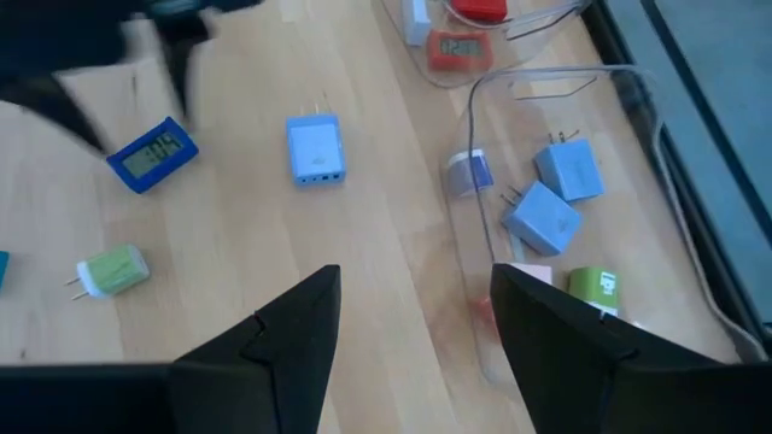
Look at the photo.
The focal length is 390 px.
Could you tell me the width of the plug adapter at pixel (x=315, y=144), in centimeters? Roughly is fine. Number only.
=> 4
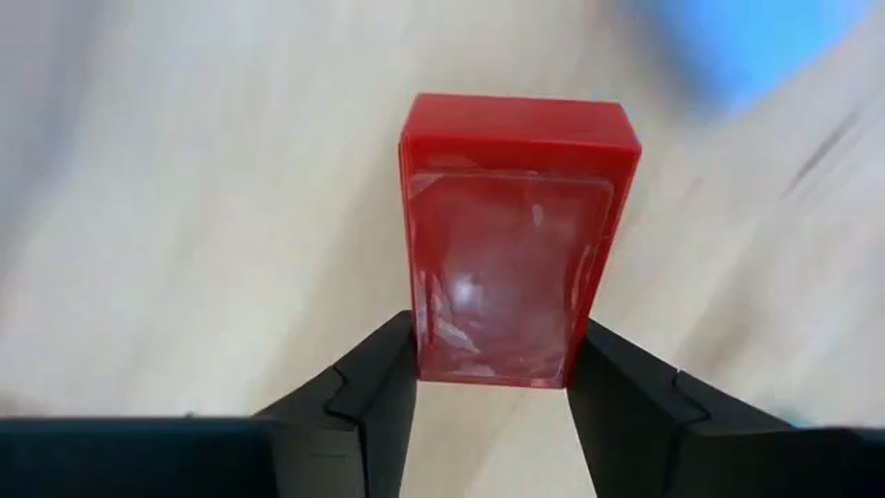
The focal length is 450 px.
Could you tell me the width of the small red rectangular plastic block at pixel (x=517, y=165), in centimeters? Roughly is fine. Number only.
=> 3
